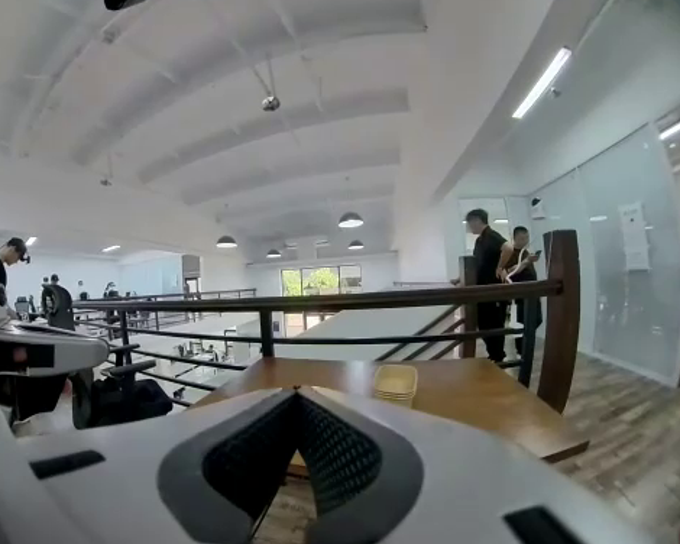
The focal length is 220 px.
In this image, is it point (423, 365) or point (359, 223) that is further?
point (359, 223)

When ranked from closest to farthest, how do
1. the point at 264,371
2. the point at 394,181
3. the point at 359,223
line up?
the point at 264,371 < the point at 359,223 < the point at 394,181

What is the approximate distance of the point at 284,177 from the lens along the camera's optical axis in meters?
4.711

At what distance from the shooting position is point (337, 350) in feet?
8.231

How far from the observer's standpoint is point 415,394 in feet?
1.921

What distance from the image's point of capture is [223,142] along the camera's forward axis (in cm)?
329.2

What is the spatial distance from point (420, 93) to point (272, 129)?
2333 millimetres

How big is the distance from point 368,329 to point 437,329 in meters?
0.796

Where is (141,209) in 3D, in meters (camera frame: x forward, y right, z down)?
(3.852, -4.674, -1.617)

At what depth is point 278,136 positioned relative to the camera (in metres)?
3.498

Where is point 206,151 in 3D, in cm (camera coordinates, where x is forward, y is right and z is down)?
(333.1, -239.9, -232.2)

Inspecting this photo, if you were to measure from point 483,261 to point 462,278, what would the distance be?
11.79 inches

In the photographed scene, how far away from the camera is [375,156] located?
14.505 feet

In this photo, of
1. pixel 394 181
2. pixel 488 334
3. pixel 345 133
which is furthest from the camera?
pixel 394 181

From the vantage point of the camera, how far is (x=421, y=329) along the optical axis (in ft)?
8.014

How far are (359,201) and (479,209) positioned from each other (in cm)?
412.1

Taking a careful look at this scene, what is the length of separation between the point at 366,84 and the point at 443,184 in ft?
5.915

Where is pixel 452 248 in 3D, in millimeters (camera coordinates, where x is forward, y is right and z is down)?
(3409, 1788, -384)

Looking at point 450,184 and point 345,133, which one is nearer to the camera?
point 450,184

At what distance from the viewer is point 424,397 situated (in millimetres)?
563

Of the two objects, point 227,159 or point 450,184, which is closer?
point 450,184

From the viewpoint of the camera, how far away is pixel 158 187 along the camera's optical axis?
3.900 meters

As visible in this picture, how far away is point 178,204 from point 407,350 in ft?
20.279
